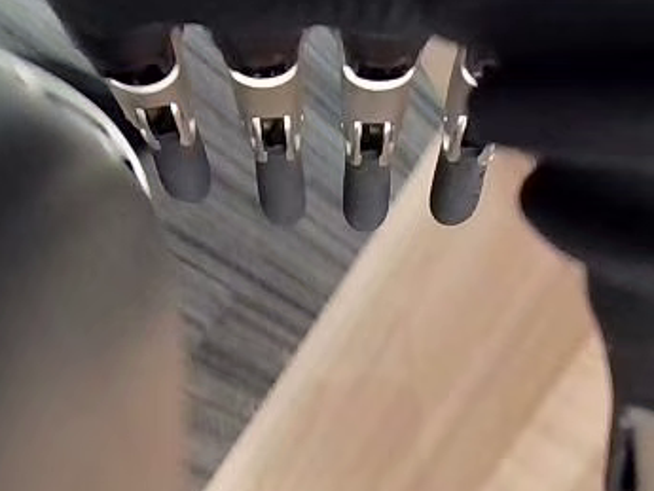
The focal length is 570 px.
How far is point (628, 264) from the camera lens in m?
0.071

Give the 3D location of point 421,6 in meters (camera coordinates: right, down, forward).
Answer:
(0.010, -0.024, 0.062)

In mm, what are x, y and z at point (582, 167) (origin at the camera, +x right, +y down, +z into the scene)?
(31, -9, 69)

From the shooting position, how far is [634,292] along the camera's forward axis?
80 millimetres

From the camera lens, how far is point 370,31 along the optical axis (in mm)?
77

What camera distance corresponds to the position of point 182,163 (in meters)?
0.160

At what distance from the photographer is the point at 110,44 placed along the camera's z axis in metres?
0.105

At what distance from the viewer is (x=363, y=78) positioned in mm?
128

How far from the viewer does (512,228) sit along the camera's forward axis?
70.8cm

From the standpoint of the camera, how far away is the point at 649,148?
57 millimetres

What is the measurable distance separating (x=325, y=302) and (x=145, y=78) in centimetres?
58.1

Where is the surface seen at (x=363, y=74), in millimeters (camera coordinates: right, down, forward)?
(8, -36, 128)

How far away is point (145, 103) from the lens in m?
0.135
